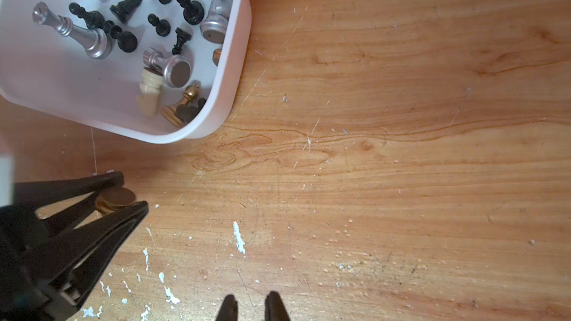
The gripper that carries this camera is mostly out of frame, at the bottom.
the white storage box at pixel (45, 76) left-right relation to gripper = left
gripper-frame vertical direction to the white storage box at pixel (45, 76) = up
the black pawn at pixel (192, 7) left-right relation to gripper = left
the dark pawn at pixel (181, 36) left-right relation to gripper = left
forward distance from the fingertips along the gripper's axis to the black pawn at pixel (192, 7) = 22 cm
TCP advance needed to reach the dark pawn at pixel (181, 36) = 21 cm
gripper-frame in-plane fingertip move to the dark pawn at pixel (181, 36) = left: 7 cm and up: 8 cm
